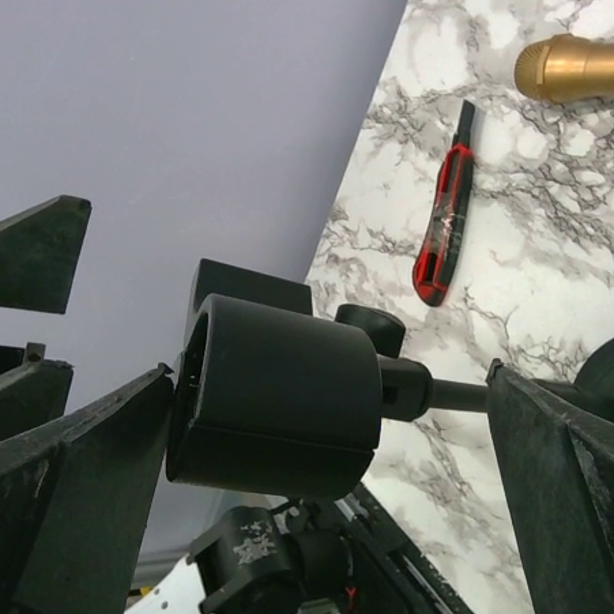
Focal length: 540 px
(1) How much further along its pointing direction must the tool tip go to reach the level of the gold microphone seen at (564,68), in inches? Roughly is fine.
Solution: About 11 inches
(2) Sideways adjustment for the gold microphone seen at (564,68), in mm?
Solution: 158 millimeters right
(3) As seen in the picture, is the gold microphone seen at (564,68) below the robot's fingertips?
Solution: No
